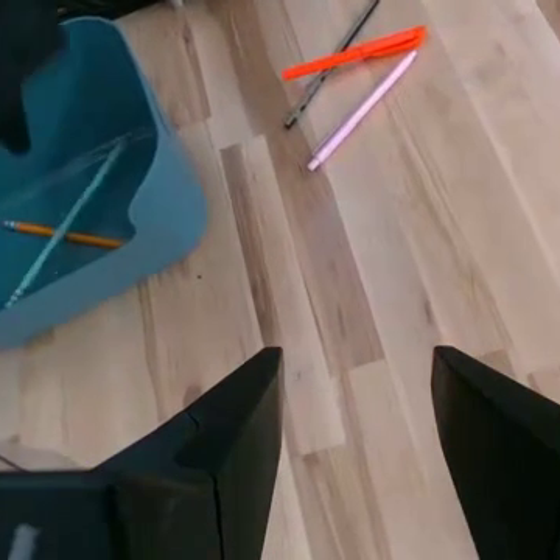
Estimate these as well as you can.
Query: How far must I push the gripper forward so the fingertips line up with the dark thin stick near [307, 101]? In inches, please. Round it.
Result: approximately 16 in
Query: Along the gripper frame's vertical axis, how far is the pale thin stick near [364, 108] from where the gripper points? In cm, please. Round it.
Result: up by 4 cm
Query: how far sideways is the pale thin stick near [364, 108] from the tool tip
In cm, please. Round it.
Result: right by 3 cm
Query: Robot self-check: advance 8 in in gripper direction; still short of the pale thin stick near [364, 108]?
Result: yes
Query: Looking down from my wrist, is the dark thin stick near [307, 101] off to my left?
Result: yes
